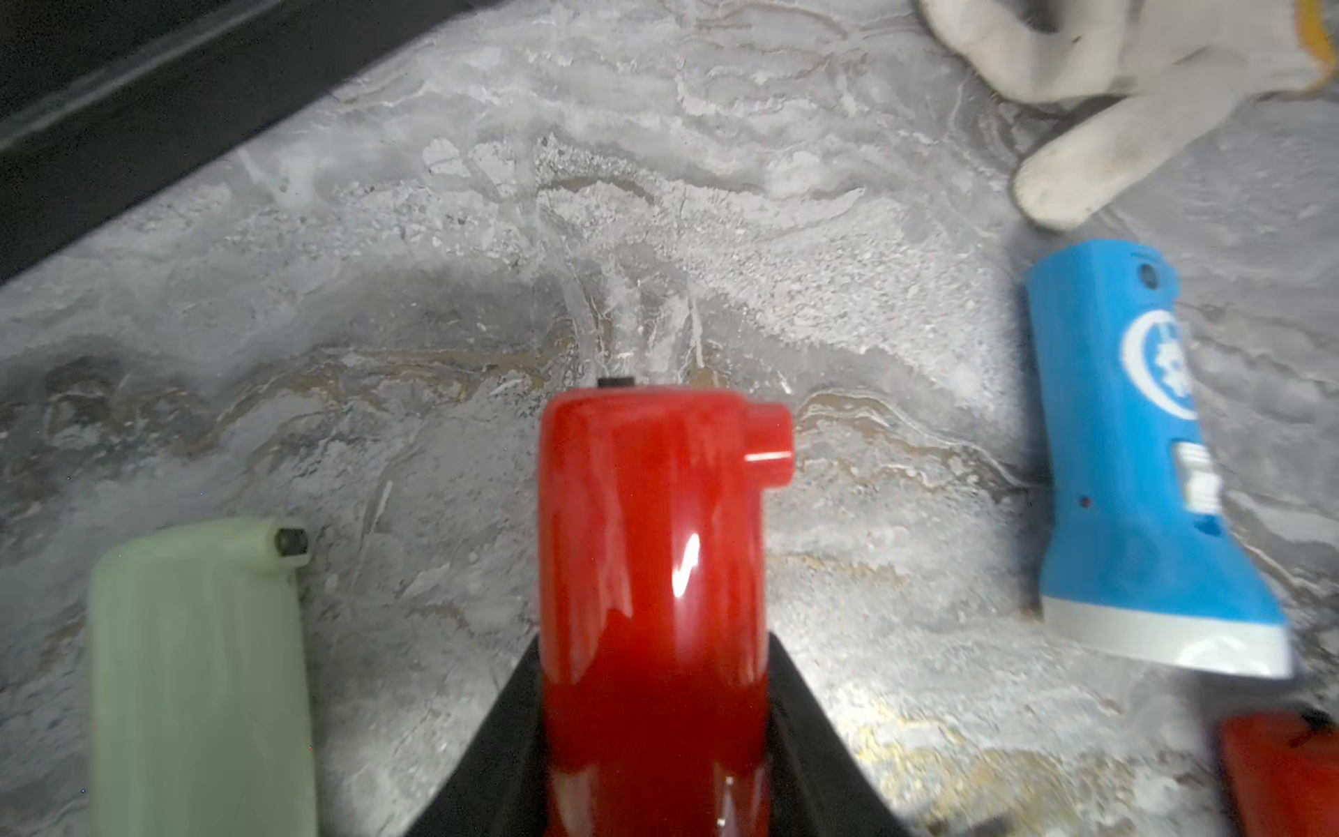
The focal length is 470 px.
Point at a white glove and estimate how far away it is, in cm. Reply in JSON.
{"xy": [1188, 56], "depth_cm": 17.4}
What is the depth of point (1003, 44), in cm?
18.1
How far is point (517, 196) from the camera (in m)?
0.15
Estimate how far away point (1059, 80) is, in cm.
17.6
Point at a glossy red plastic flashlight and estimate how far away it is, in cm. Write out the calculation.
Position in the image: (657, 460)
Opposite edges: (541, 612), (764, 612)
Size in the image = 764 - 541 = 223 px
Real size ≈ 3.3 cm
Distance = focal length · real size / size in the image = 470 · 3.3 / 223 = 7.0 cm
